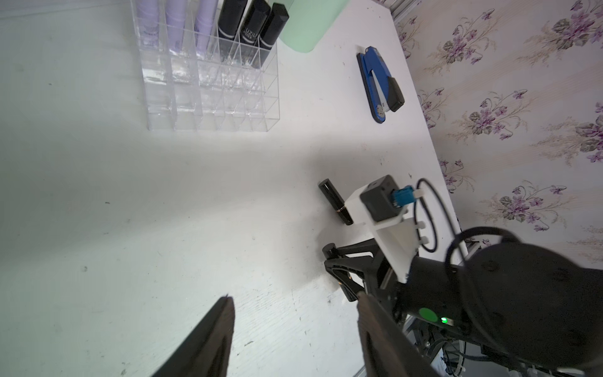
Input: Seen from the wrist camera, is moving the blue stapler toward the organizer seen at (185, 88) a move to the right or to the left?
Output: left
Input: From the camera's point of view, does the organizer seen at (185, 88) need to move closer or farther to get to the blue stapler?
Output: farther
